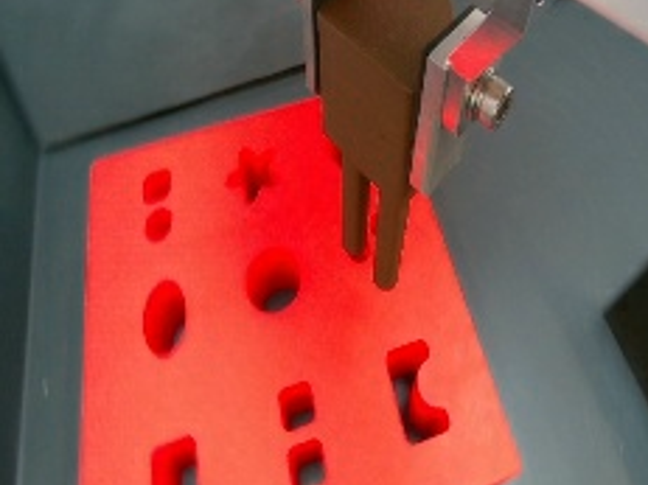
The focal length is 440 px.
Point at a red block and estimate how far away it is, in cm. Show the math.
Pixel: (251, 388)
Edges: (85, 329), (472, 329)
Size in the image = 472 − 85 = 387 px
Physical size ≈ 23.9 cm
Depth = focal length × physical size ÷ size in the image = 440 × 23.9 ÷ 387 = 27.2 cm
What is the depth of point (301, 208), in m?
0.305
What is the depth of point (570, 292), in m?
0.332
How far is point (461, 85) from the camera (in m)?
0.104
